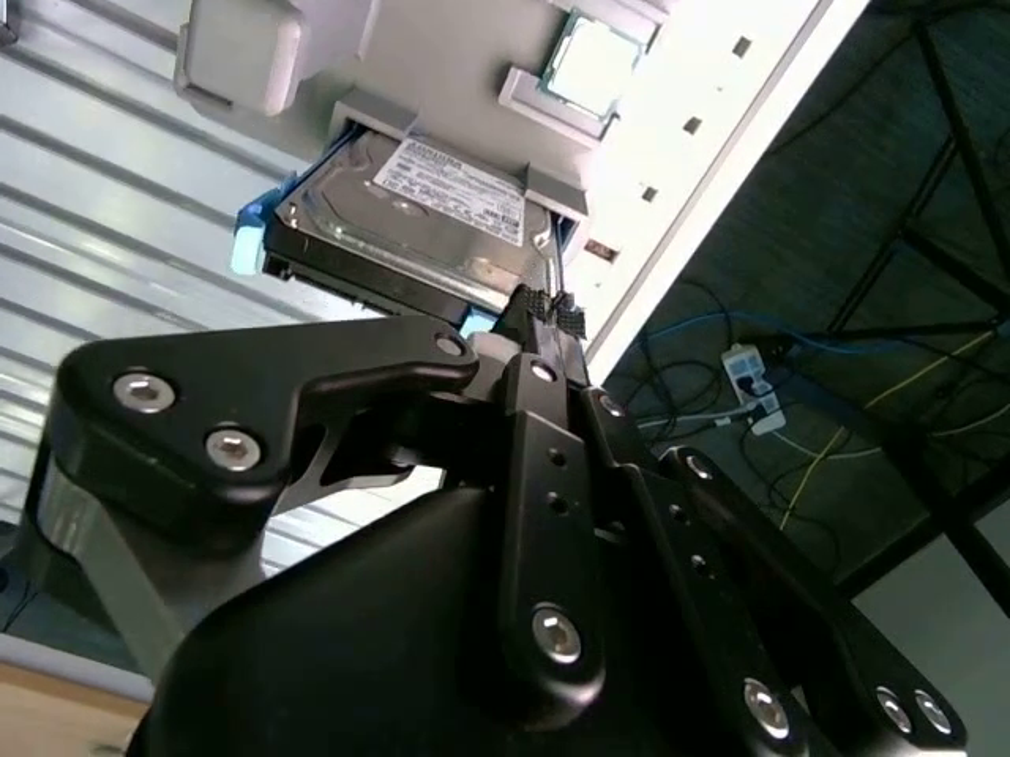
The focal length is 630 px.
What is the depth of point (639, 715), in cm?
6.8
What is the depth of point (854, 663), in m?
0.08
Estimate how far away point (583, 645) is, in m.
0.07
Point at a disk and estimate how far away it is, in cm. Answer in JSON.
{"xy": [422, 185], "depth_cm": 25.2}
